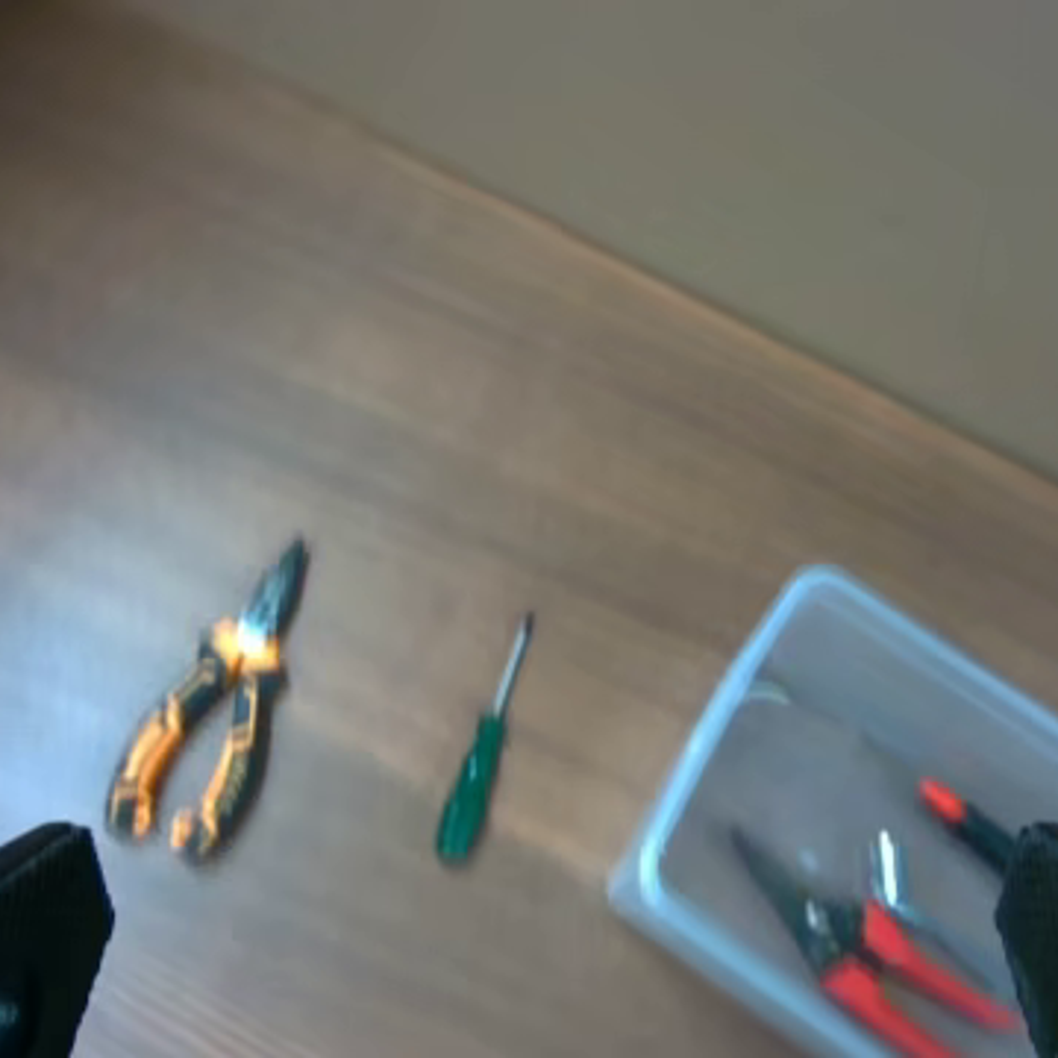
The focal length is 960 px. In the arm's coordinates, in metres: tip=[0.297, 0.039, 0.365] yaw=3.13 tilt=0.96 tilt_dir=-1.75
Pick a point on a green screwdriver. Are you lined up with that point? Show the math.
Green screwdriver: at (465, 809)
Going straight down, the gripper lands at: (370, 991)
Offset right in the image ≈ 0.037 m
Offset up in the image ≈ 0.079 m
Image right, in the arm's axes = (cos(yaw), sin(yaw)) = (cos(3.13), sin(3.13)) = (-1.000, 0.012)
Image up, in the arm's axes = (-sin(yaw), cos(yaw)) = (-0.012, -1.000)
Move = offset right * image right + offset up * image up = 0.037 * (-1.000, 0.012) + 0.079 * (-0.012, -1.000) = (-0.038, -0.079) m
Goal = tip + move = (0.297, 0.039) + (-0.038, -0.079) = (0.259, -0.040) m
Length of the move = sqrt((-0.038)^2 + (-0.079)^2) = 0.088 m
Lined up (within 0.02 m)? 0.088 >= 0.02, so no
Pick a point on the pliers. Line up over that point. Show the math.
Pliers: at (239, 656)
Going straight down, the gripper lands at: (370, 991)
Offset right in the image ≈ -0.078 m
Offset up in the image ≈ 0.145 m
Image right, in the arm's axes = (cos(yaw), sin(yaw)) = (cos(3.13), sin(3.13)) = (-1.000, 0.012)
Image up, in the arm's axes = (-sin(yaw), cos(yaw)) = (-0.012, -1.000)
Move = offset right * image right + offset up * image up = -0.078 * (-1.000, 0.012) + 0.145 * (-0.012, -1.000) = (0.076, -0.146) m
Goal = tip + move = (0.297, 0.039) + (0.076, -0.146) = (0.373, -0.107) m
Length of the move = sqrt(0.076^2 + (-0.146)^2) = 0.165 m
Lined up before the move (within 0.02 m)? 0.165 >= 0.02, so no
